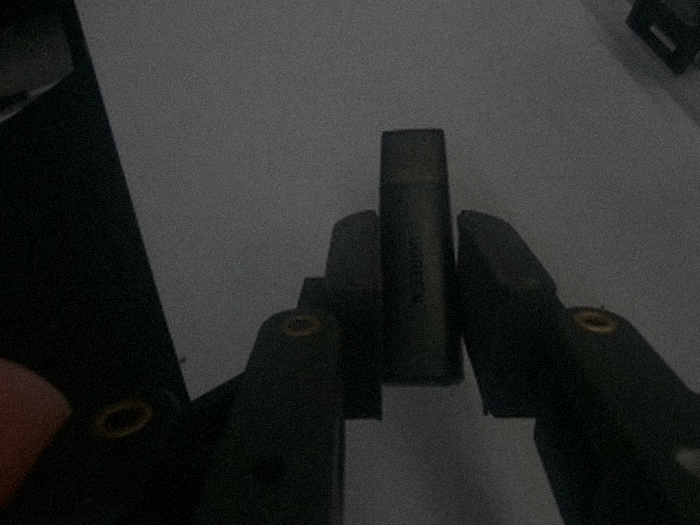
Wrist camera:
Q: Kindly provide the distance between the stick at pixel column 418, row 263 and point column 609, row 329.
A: about 4.3 cm
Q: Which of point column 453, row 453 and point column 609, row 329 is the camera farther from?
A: point column 453, row 453
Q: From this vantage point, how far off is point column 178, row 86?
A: about 18.6 cm
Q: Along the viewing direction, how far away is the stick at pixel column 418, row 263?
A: about 10.3 cm
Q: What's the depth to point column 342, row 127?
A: about 16.5 cm
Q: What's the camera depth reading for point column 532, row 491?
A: about 11.2 cm
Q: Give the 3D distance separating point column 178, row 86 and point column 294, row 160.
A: about 6.2 cm
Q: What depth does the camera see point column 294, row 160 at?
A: about 16.3 cm
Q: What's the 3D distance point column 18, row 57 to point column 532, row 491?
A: about 148.6 cm
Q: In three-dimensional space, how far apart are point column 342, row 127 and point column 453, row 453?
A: about 11.0 cm
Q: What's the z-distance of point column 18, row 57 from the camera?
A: about 120.5 cm
